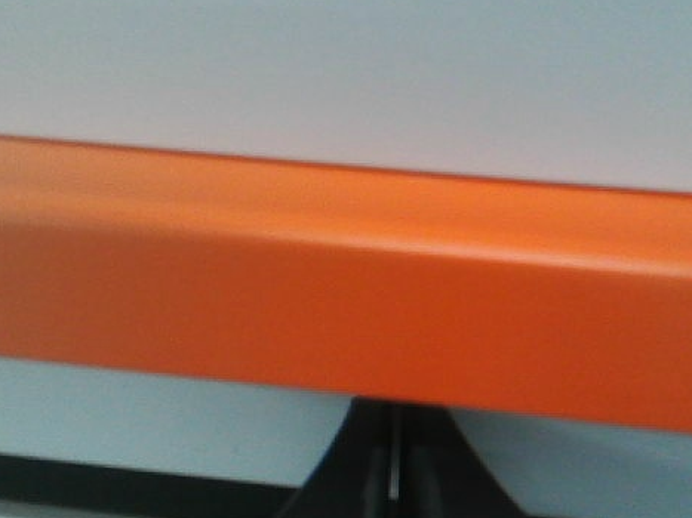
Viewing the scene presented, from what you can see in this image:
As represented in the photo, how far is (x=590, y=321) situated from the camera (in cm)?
7.5

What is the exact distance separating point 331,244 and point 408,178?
1.7 cm

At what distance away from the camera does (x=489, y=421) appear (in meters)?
0.126

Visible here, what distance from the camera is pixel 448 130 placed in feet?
0.355

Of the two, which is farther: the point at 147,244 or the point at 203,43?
the point at 203,43

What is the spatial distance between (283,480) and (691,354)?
92 millimetres

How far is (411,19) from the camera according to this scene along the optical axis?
10.2 cm

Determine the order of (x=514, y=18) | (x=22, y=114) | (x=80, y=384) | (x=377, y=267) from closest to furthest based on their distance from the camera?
1. (x=377, y=267)
2. (x=514, y=18)
3. (x=22, y=114)
4. (x=80, y=384)

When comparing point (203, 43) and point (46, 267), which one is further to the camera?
point (203, 43)

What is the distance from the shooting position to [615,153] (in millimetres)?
105

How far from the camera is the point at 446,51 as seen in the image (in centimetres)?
10.3

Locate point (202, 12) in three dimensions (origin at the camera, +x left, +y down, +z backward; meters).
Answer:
(0.020, -0.035, -0.108)

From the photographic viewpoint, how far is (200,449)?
0.478 ft

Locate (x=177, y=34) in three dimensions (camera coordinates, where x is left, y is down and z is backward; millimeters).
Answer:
(25, -33, -110)

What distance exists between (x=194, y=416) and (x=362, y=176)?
0.074 metres

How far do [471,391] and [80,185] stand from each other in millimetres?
51

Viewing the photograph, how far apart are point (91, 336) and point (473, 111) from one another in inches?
2.36

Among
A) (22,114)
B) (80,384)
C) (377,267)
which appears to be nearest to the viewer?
(377,267)

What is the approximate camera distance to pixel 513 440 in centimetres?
12.9

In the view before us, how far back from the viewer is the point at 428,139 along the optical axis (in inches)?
4.31

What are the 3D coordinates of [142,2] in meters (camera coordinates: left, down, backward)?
(0.029, -0.037, -0.108)
